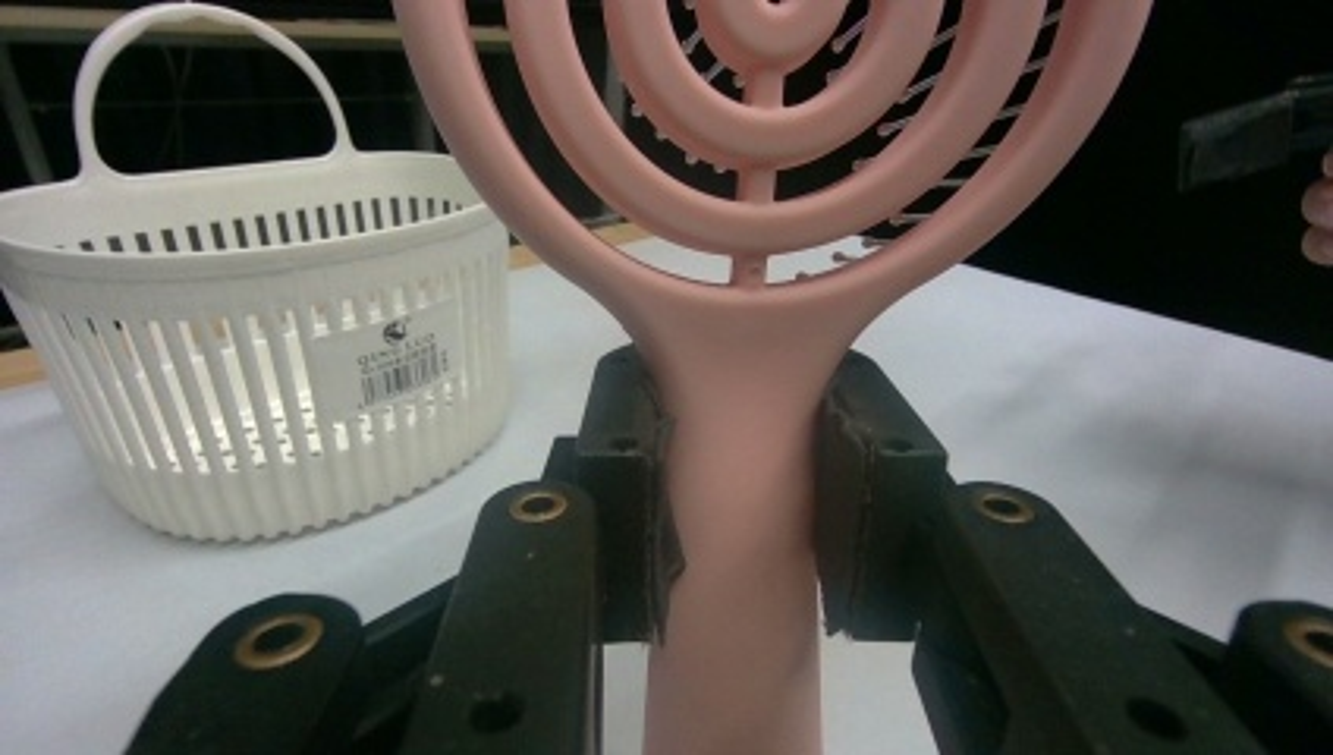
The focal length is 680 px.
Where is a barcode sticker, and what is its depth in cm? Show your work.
Location: (375, 363)
Opposite edges: (311, 383), (447, 344)
Apparent size = sqrt((447 - 311)^2 + (383 - 344)^2) = 141 px
Actual size ≈ 4.4 cm
Distance = focal length * actual size / apparent size = 680 * 4.4 / 141 = 21.2 cm
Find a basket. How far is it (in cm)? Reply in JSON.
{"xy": [262, 309], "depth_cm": 18.4}
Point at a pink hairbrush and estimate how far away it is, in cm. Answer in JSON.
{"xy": [743, 341], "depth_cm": 8.5}
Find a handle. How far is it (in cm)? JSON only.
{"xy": [99, 58], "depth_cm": 21.8}
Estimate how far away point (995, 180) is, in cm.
7.4
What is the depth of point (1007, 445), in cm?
30.6
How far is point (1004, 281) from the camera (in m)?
0.511
